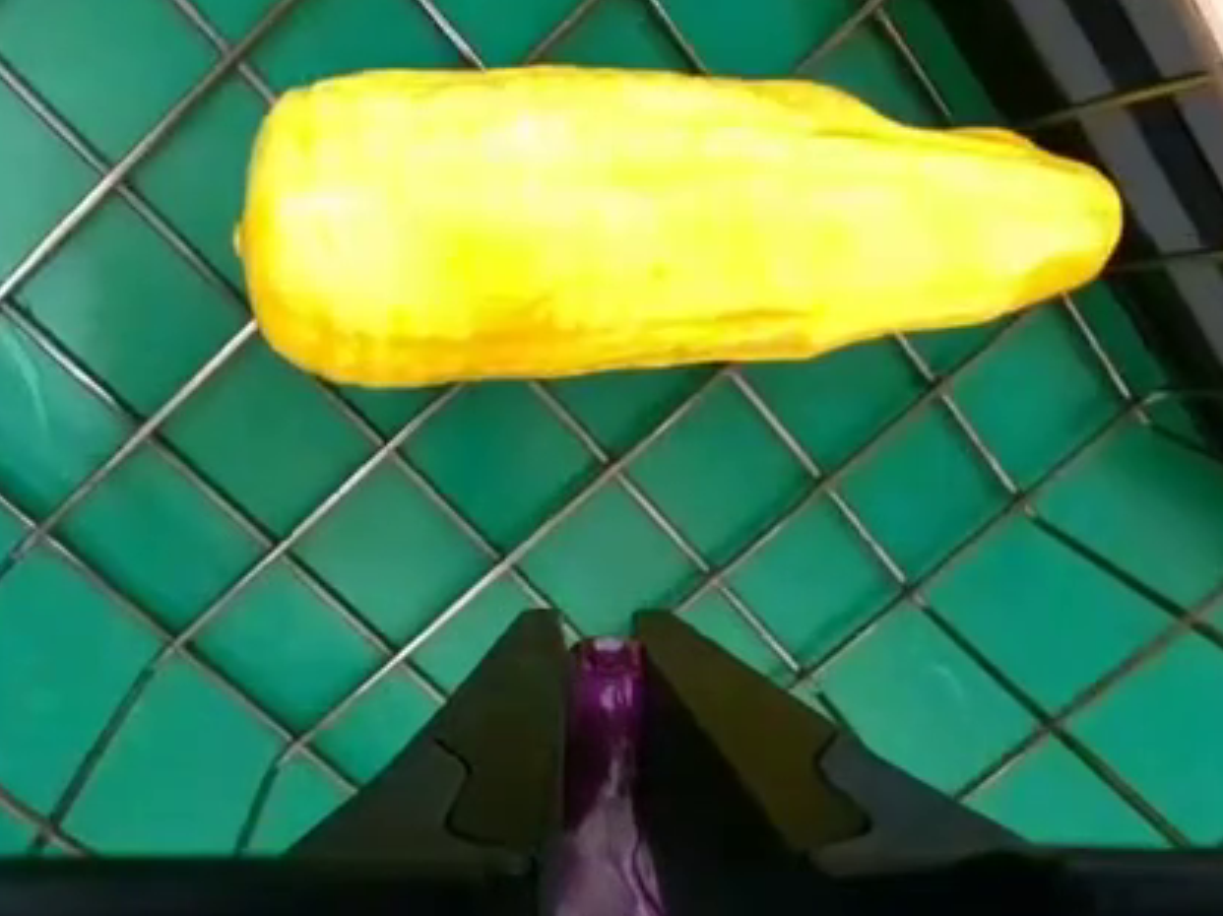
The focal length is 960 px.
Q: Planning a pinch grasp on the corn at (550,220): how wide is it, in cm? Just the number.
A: 4
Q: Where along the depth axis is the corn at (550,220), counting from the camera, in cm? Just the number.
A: 12
